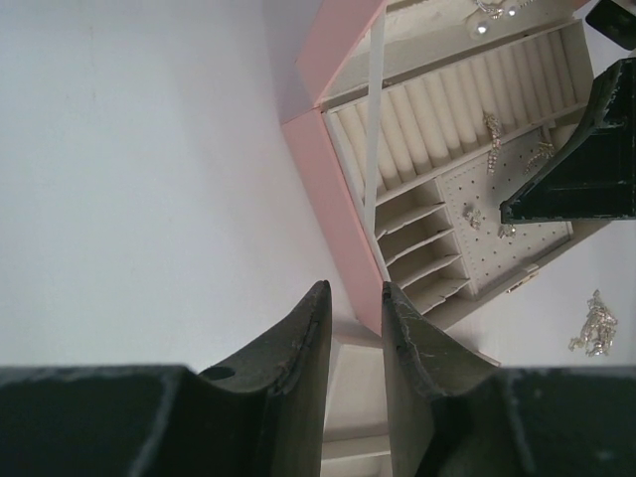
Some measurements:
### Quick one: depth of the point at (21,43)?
266 millimeters

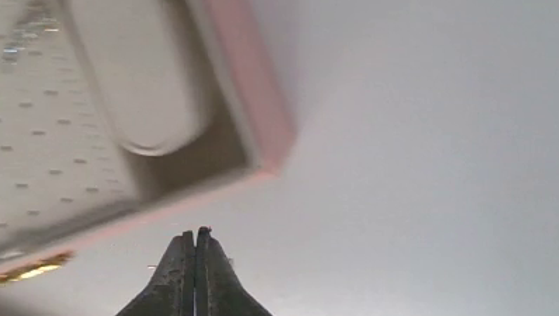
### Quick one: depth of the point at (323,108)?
288 millimeters

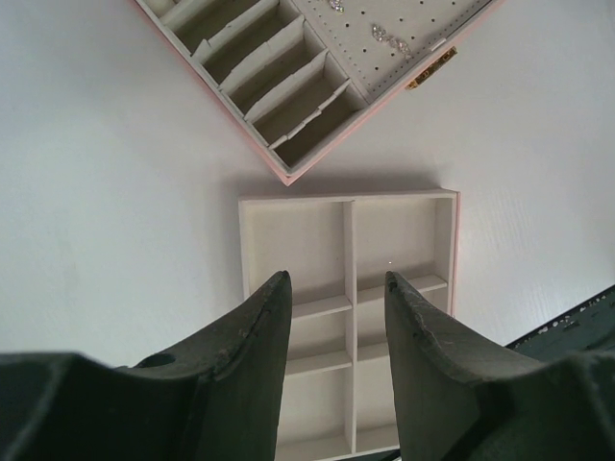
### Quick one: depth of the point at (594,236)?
379 millimeters

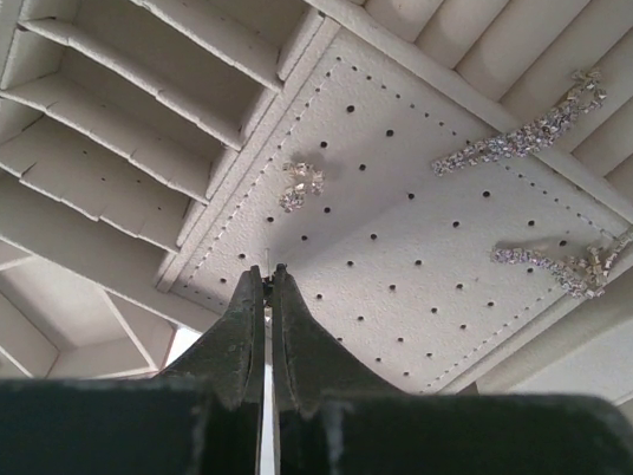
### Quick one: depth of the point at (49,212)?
149 millimeters

